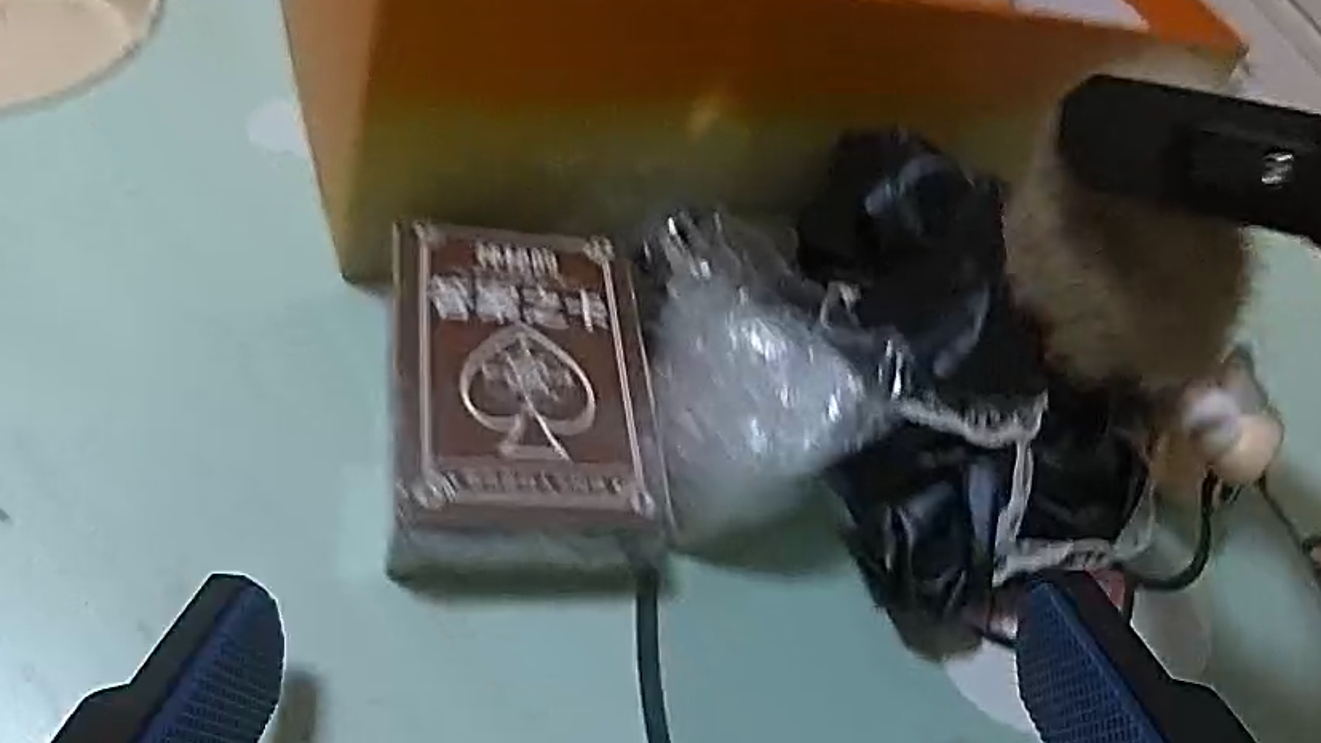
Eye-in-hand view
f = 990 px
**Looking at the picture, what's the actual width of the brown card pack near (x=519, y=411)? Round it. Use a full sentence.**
Edge to edge, the brown card pack near (x=519, y=411) spans 0.04 metres.

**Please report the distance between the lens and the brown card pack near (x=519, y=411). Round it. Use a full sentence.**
From where the picture was taken, the brown card pack near (x=519, y=411) is about 0.14 metres away.

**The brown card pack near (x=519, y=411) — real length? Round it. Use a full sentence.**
The overall length of the brown card pack near (x=519, y=411) works out to 0.05 metres.

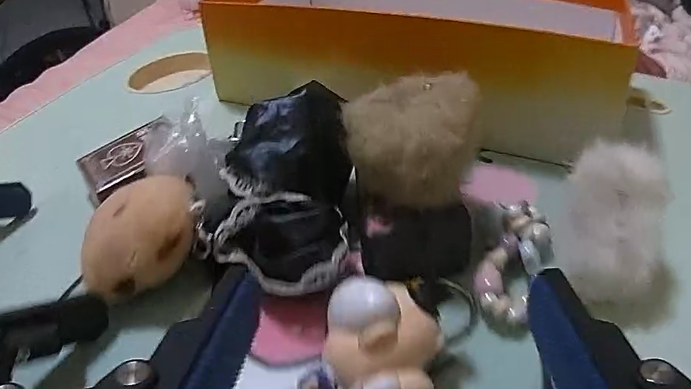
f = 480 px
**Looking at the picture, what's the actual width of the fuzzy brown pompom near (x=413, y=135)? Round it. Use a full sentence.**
Edge to edge, the fuzzy brown pompom near (x=413, y=135) spans 0.04 metres.

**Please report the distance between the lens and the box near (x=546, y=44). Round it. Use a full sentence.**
From where the picture was taken, the box near (x=546, y=44) is about 0.19 metres away.

